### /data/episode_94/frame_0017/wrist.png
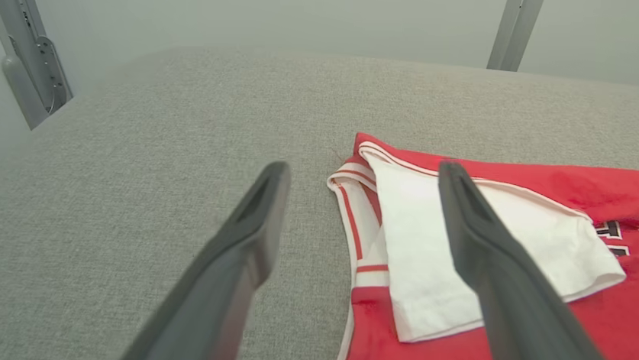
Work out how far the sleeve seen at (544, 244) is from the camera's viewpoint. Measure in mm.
215 millimeters
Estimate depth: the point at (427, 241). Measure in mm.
213 millimeters
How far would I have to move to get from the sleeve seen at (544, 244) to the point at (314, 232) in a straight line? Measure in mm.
143 millimeters
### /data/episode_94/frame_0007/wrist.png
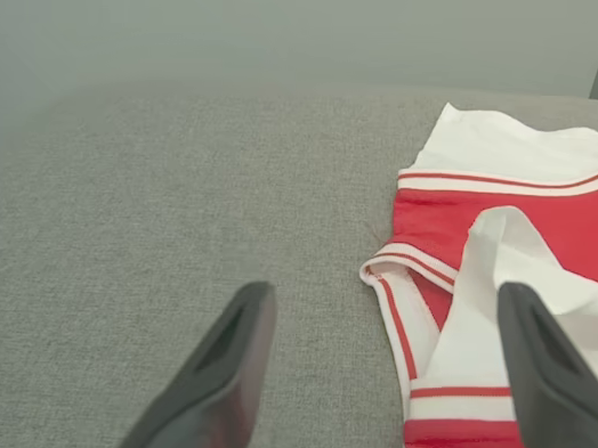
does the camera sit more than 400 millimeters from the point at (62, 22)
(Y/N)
Y
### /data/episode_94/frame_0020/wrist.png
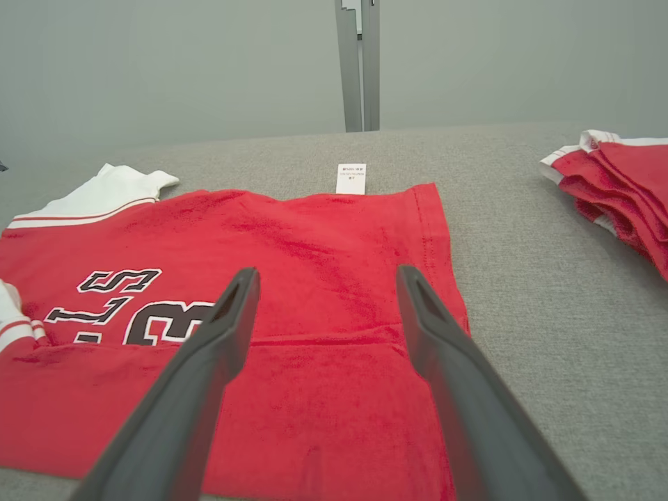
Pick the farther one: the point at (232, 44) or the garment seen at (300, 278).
the point at (232, 44)
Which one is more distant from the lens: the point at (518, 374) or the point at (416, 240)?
the point at (416, 240)
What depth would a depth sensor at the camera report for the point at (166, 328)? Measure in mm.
223 millimeters
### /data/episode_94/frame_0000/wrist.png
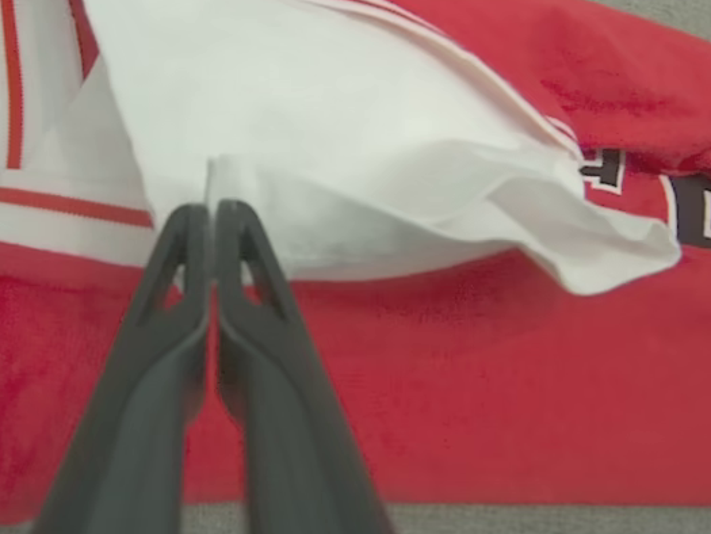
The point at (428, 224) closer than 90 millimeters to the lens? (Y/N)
N
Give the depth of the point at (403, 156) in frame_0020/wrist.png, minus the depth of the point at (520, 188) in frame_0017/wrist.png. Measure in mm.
131 millimeters
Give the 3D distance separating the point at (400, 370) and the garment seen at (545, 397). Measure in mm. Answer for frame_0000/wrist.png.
45 millimeters
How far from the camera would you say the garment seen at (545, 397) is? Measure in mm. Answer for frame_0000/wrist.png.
197 millimeters
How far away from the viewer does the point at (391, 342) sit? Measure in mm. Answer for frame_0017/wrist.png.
191 millimeters
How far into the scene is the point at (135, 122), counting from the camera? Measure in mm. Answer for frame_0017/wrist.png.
347 millimeters
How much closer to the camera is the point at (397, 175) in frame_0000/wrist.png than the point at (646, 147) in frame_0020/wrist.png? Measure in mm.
105 millimeters
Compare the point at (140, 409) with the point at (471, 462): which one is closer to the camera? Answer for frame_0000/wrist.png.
the point at (140, 409)
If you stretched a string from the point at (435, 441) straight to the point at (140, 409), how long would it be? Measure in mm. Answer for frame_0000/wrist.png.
121 millimeters
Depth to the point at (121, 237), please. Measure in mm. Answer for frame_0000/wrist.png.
138 millimeters
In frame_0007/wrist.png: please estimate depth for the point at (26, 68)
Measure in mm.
858 millimeters
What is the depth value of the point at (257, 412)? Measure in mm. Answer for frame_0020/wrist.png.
182 millimeters
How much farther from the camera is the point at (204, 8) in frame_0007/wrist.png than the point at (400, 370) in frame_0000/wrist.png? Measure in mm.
604 millimeters
